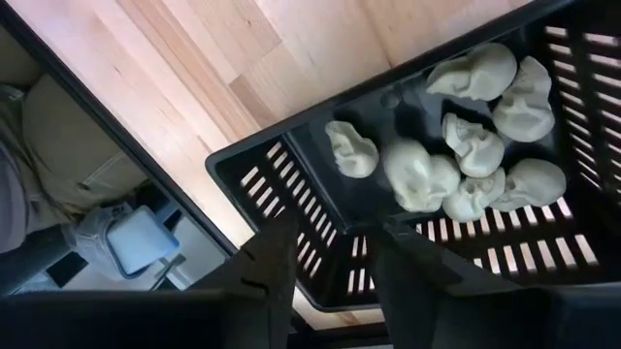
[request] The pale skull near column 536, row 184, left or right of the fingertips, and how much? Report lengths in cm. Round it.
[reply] right: 10
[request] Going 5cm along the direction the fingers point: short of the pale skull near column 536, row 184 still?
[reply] No.
